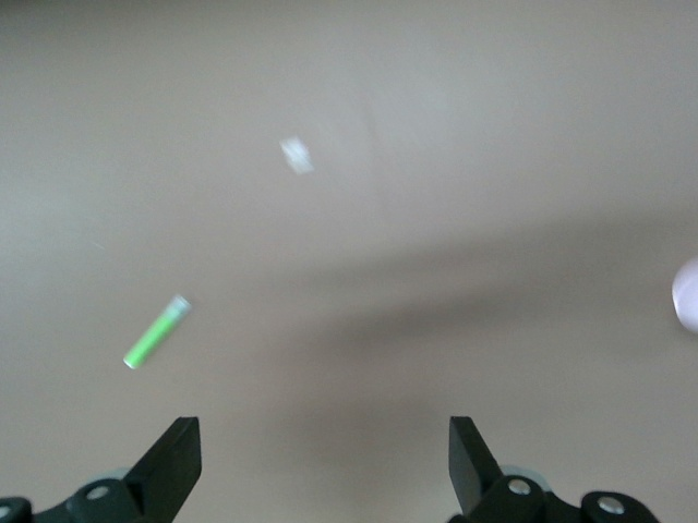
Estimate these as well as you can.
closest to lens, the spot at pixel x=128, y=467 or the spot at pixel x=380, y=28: the spot at pixel x=380, y=28
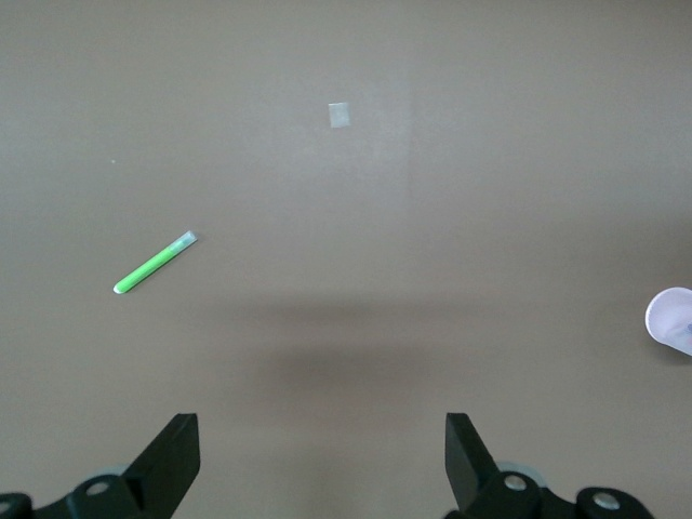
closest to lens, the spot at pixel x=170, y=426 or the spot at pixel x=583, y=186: the spot at pixel x=170, y=426
